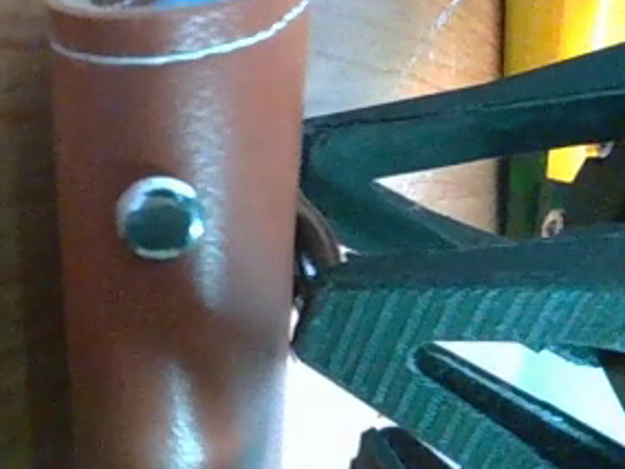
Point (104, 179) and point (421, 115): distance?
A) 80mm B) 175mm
A) 80mm
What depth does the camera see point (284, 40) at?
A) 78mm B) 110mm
A) 78mm
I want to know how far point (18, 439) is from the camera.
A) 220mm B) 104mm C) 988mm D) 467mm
B) 104mm
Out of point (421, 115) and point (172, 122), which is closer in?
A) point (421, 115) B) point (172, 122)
B) point (172, 122)
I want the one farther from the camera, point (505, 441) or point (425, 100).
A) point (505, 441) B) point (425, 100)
B) point (425, 100)
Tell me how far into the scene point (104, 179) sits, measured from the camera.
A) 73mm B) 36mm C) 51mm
A) 73mm
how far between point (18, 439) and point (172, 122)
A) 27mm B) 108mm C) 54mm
C) 54mm
